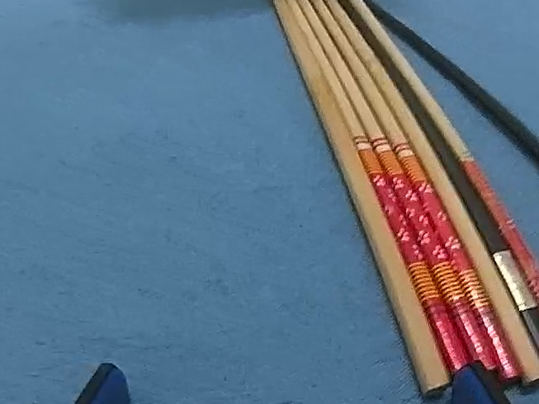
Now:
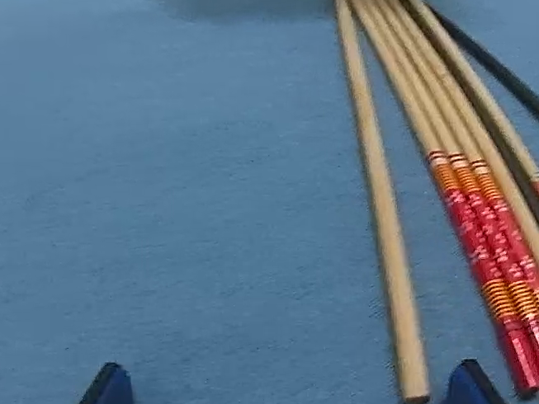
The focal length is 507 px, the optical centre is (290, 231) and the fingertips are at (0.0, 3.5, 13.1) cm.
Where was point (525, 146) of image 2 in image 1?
[453, 126]
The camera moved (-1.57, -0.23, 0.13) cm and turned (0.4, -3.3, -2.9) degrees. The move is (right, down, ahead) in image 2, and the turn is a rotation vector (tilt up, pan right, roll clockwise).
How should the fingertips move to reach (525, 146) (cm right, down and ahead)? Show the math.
Match in image 1: (453, 126)
Lens distortion: too large to triangulate
Depth ≈ 18.4 cm
Right of the camera ≈ 9.3 cm
Down from the camera ≈ -3.4 cm
Offset = (right, down, depth) - fingertips = (9.3, -3.4, 18.4) - (0.0, 3.5, 13.1) = (9.3, -6.9, 5.3) cm
Between the fingers? no
